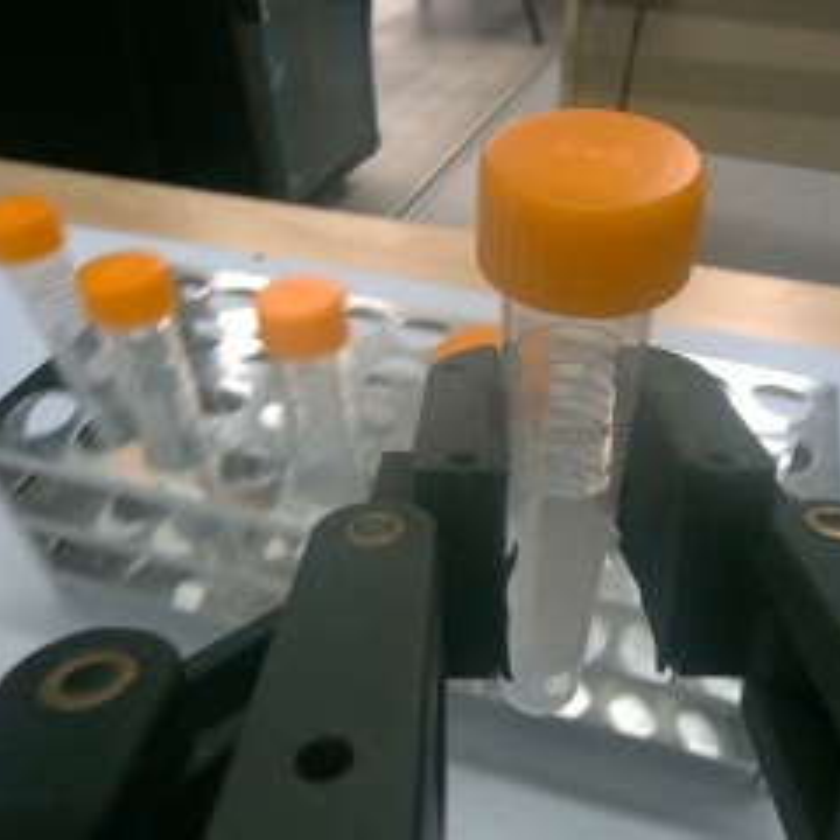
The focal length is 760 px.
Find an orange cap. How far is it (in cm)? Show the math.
Position in the image: (299, 306)
Edges: (257, 318), (344, 318)
Size in pixels = 344 − 257 = 87 px
True size ≈ 1.9 cm
Depth = focal length × true size / size in pixels = 760 × 1.9 / 87 = 16.6 cm
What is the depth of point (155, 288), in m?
0.178
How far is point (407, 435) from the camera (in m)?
0.217
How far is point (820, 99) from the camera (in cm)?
134.0
